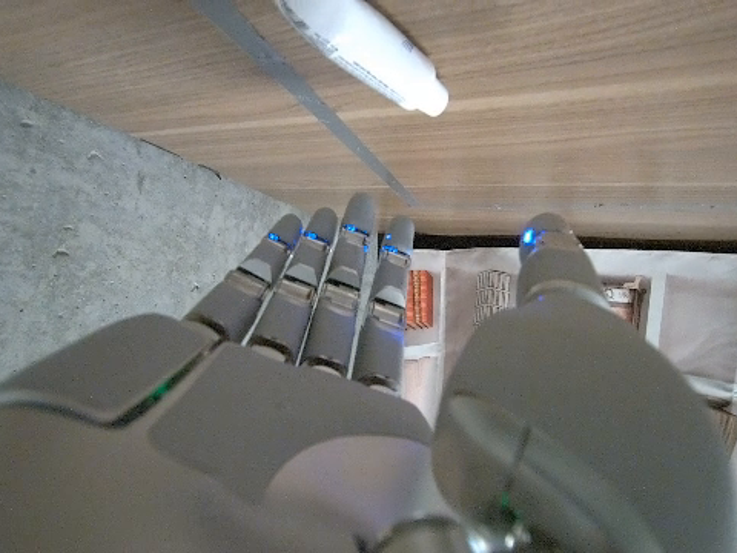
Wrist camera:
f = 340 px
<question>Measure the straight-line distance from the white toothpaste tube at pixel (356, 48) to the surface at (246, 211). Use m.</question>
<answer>0.398 m</answer>
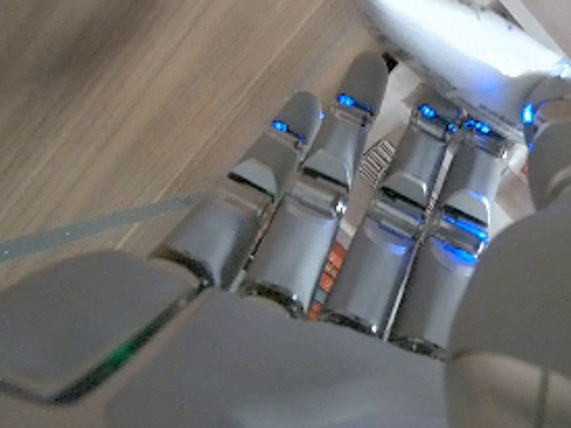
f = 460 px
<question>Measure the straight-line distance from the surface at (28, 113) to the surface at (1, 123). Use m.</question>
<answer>0.009 m</answer>
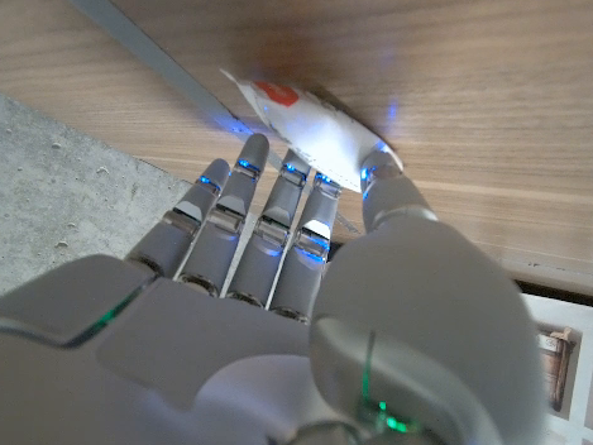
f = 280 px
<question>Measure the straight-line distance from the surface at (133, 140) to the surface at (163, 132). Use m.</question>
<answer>0.072 m</answer>
